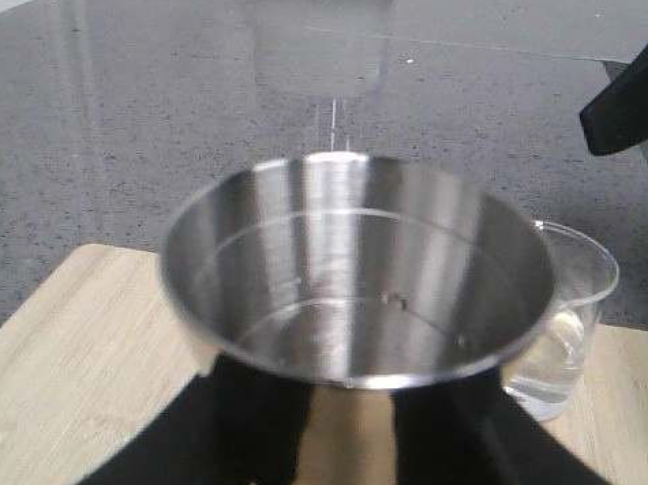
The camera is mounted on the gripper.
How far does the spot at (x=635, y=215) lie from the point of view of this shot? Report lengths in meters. 0.425 meters
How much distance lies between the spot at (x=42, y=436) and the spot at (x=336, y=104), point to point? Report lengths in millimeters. 378 millimeters
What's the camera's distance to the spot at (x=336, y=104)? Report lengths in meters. 0.555 meters
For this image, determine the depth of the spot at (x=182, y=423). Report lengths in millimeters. 84 millimeters
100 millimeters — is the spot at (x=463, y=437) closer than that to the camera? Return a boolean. true
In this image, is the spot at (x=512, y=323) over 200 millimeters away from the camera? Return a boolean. false
